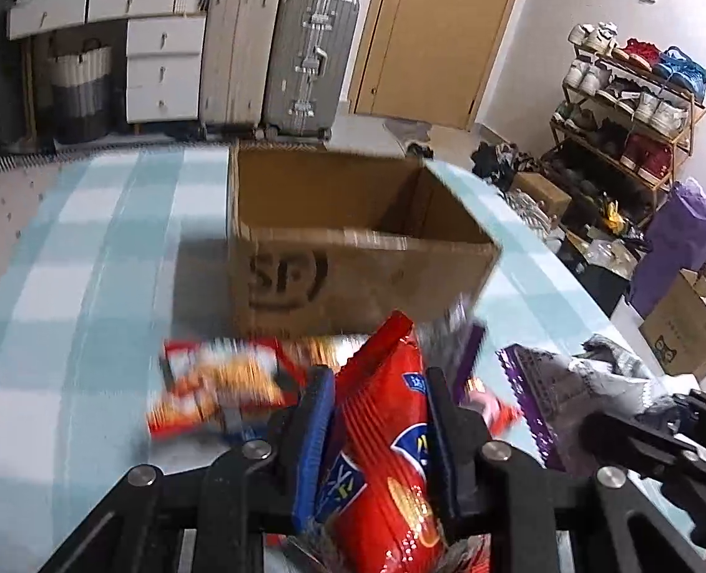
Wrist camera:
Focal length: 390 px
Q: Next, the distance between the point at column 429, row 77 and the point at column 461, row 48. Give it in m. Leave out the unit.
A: 0.304
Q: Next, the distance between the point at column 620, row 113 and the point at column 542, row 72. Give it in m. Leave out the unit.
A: 0.920
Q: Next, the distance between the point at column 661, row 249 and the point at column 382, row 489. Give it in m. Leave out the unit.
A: 1.583
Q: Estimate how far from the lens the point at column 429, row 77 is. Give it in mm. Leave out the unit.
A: 2188
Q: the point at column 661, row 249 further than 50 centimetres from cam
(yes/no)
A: yes
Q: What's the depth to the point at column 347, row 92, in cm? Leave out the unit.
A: 212.5
